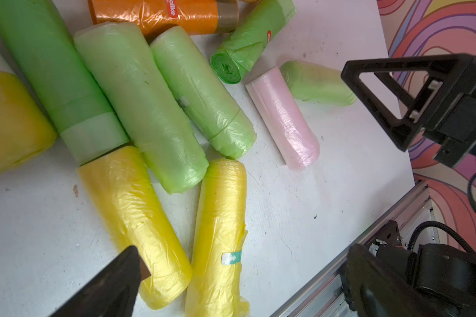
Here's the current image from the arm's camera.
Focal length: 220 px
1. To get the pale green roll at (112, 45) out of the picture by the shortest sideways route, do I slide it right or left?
Left.
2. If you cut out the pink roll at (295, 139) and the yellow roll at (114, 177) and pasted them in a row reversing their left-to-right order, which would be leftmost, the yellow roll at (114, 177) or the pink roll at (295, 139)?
The pink roll.
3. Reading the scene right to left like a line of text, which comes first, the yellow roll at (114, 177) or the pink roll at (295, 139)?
The pink roll.
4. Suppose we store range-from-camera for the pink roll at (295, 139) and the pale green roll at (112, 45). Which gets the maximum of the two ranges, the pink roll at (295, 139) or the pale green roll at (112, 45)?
The pink roll.
